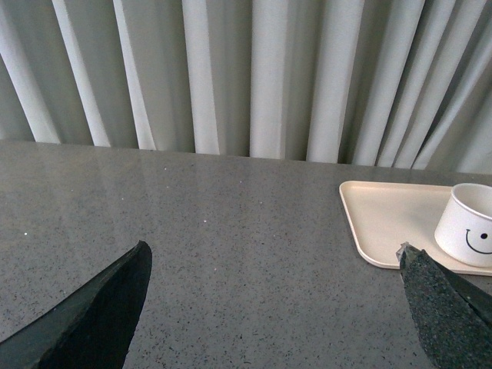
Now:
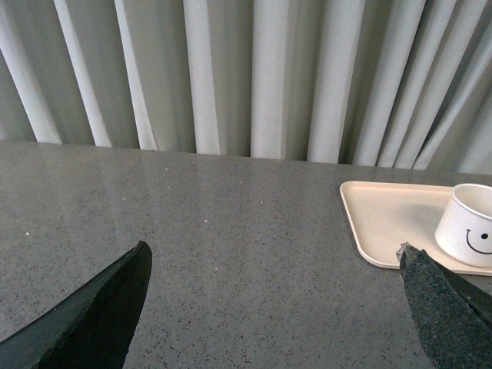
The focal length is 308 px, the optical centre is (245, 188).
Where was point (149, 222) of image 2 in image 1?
[148, 222]
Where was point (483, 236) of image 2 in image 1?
[482, 236]
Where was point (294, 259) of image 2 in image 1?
[293, 259]
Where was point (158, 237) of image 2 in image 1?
[157, 238]
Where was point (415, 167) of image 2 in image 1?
[414, 167]
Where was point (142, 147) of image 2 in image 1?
[141, 147]
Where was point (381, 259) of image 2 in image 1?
[381, 259]
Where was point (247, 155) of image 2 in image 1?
[247, 155]
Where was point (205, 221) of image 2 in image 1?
[204, 220]
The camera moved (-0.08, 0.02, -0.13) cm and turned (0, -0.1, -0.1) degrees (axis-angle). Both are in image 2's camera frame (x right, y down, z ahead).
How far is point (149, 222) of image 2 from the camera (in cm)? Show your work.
In image 1: (148, 222)
Lens distortion: small
With the camera's turn undone = (148, 222) rotated by (0, 0.1, 0.1) degrees = (149, 222)
Disparity in x = 149 - 149 = 0 px, too small to triangulate
Depth ≈ 49.7 cm
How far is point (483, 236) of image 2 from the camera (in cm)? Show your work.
In image 1: (482, 236)
Lens distortion: small
With the camera's turn undone = (482, 236) rotated by (0, 0.1, 0.1) degrees = (483, 236)
Disparity in x = 483 - 483 = 0 px, too small to triangulate
Depth ≈ 38.8 cm
